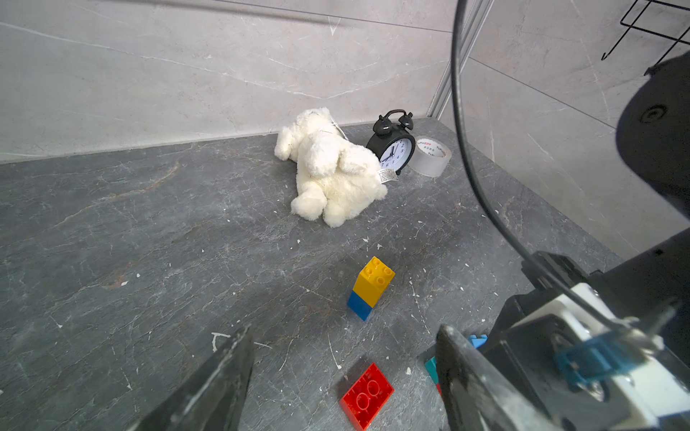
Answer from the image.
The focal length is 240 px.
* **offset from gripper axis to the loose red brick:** right: 2.5 centimetres and down: 19.0 centimetres
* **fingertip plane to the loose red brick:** 7.8 centimetres
